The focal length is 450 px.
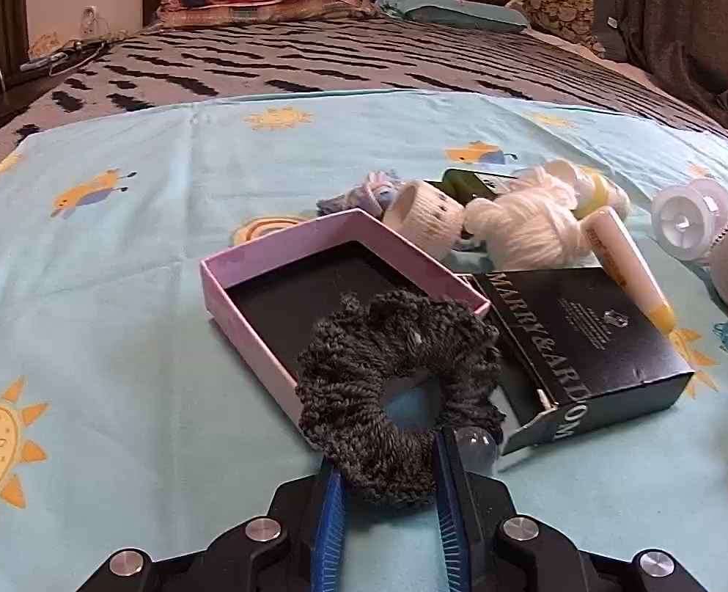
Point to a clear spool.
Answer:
(684, 218)

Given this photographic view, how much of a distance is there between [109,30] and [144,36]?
0.478 meters

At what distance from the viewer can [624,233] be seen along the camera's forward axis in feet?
0.575

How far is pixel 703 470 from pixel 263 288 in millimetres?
181

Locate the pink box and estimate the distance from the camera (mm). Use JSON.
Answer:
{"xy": [245, 291], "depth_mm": 169}

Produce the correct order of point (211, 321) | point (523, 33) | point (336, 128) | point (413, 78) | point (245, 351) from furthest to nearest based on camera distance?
point (523, 33) → point (413, 78) → point (336, 128) → point (211, 321) → point (245, 351)

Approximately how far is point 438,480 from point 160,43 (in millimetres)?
1216

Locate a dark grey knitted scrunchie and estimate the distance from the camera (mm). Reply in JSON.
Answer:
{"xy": [399, 386], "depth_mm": 121}

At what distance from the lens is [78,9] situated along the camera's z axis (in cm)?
120.6

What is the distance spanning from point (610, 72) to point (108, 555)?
55.01 inches

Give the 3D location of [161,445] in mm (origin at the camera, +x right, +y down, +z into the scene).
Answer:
(-64, 45, 126)

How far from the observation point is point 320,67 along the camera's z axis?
58.7 cm

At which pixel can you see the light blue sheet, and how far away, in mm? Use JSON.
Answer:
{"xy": [100, 298], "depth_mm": 180}

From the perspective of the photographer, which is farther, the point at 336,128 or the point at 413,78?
the point at 413,78

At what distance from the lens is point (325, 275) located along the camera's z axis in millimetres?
181

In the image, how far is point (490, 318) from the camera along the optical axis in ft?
0.497

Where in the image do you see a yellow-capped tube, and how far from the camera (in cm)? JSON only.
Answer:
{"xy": [626, 262], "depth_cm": 17.3}

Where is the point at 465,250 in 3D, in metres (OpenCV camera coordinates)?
(0.051, -0.023, 0.221)

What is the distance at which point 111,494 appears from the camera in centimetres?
11.1

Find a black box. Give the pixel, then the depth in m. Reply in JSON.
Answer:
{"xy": [582, 335], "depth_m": 0.145}

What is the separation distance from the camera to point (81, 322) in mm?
167

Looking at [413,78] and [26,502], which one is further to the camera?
[413,78]

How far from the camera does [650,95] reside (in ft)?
2.781
